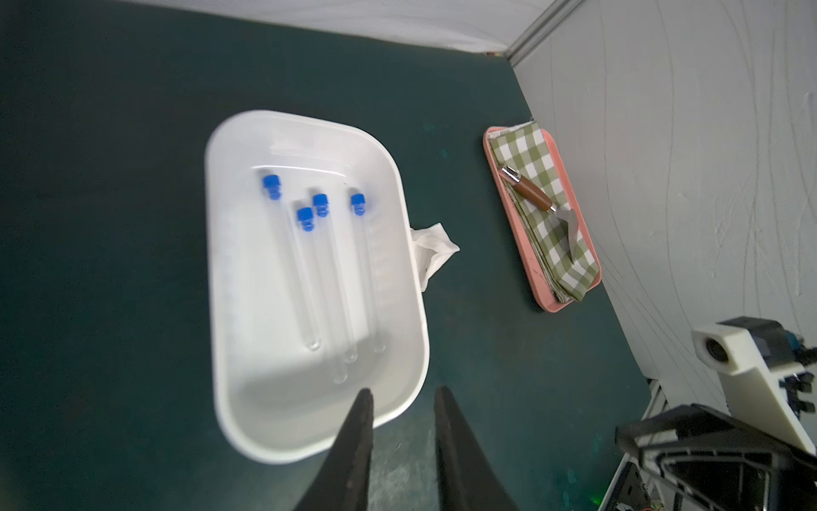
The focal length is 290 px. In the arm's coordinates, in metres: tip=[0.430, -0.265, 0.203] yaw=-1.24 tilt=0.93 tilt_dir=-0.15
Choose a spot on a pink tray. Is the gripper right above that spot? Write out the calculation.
Pink tray: at (524, 252)
Going straight down, the gripper lands at: (288, 371)
Gap right in the picture ~ 0.330 m
Gap up in the picture ~ 0.151 m
Picture right, in the arm's axes = (cos(yaw), sin(yaw)) = (cos(-1.24), sin(-1.24)) = (0.325, -0.946)
Picture up, in the arm's axes = (-sin(yaw), cos(yaw)) = (0.946, 0.325)
Move = gap right * picture right + gap up * picture up = 0.330 * (0.325, -0.946) + 0.151 * (0.946, 0.325) = (0.250, -0.263) m
Target = tip + move = (0.430, -0.265) + (0.250, -0.263) = (0.680, -0.528) m
Length of the move = sqrt(0.250**2 + (-0.263)**2) = 0.363 m
Lined up (within 0.02 m)? 0.363 >= 0.02, so no
